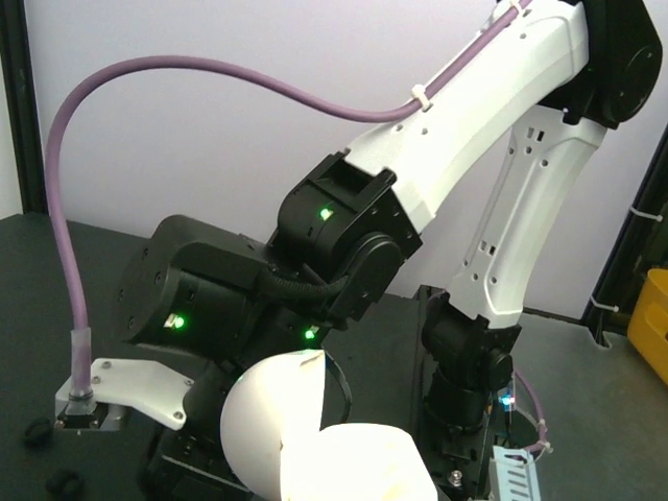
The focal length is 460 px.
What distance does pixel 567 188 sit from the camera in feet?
1.212

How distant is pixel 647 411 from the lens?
22.11 inches

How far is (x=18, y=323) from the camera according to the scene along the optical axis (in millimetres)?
554

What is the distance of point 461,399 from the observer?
17.95 inches

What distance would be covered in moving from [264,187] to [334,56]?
237mm

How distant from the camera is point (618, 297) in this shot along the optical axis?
2.314 feet

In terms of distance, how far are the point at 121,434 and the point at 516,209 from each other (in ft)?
1.347

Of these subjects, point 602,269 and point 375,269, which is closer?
point 375,269

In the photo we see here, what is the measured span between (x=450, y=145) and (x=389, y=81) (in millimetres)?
434

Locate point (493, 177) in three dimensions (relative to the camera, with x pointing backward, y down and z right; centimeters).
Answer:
(-69.6, -11.3, 24.9)

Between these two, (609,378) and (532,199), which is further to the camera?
(609,378)

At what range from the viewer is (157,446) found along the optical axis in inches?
10.60

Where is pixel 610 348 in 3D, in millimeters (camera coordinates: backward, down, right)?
(-690, 155, 439)

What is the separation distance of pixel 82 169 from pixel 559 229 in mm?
822

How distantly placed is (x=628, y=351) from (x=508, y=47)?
0.612 metres

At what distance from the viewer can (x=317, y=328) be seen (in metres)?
0.279

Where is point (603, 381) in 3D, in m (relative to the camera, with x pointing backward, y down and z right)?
(-0.608, 0.183, 0.378)

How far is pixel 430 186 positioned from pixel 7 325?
532mm

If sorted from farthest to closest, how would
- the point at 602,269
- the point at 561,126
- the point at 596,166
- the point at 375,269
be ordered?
1. the point at 602,269
2. the point at 596,166
3. the point at 561,126
4. the point at 375,269

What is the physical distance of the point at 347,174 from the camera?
0.286 m

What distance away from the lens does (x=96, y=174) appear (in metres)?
0.828

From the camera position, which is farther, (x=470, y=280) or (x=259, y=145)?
(x=259, y=145)

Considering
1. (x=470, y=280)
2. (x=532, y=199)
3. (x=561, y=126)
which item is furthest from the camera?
(x=470, y=280)
